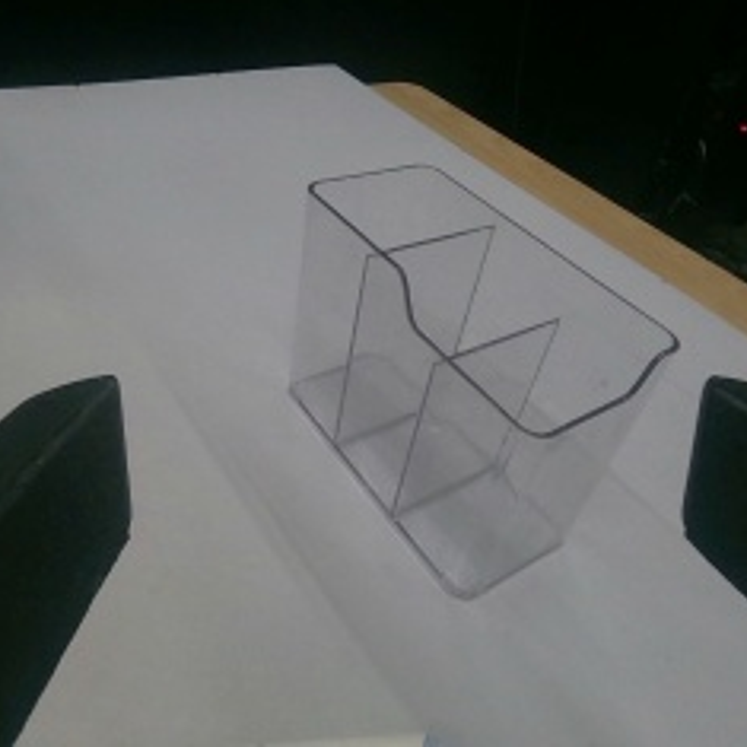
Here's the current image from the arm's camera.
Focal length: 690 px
More than 70 millimetres wide: is that true of the organiser? (Y/N)
Answer:
Y
Quick one: depth of the organiser in millimeters? Digits only.
Answer:
228
